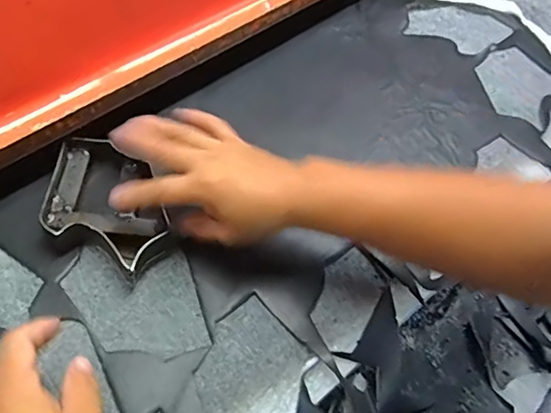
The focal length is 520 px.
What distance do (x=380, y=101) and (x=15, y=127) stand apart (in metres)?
0.394

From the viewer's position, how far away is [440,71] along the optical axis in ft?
2.156

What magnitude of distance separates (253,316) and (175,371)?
0.079 meters

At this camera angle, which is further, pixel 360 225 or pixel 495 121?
pixel 495 121

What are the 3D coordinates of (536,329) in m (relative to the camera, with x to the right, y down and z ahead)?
(0.229, 0.108, 0.494)

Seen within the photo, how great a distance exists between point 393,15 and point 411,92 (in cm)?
13.6

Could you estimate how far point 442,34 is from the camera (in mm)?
707

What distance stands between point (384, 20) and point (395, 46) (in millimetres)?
46

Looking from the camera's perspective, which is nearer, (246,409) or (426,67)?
(246,409)

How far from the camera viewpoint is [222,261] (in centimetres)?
47.6

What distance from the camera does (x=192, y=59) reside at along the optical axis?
0.533 metres

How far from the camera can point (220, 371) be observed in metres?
0.418

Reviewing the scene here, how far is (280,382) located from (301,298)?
7.5 centimetres

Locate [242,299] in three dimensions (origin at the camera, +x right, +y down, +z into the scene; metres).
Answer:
(-0.029, 0.080, 0.455)

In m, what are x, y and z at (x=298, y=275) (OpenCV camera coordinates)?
(0.019, 0.062, 0.477)

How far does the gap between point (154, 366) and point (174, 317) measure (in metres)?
0.043

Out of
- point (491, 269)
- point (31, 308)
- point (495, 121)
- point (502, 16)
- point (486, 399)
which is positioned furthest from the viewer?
point (502, 16)

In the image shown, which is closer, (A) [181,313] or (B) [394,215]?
(B) [394,215]

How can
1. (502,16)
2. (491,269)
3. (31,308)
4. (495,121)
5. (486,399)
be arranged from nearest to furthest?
(491,269) < (31,308) < (486,399) < (495,121) < (502,16)

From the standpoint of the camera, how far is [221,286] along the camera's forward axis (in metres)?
0.460

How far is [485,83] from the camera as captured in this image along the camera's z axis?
2.156 ft

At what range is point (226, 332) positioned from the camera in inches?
17.19

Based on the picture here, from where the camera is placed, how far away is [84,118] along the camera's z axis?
0.475 m
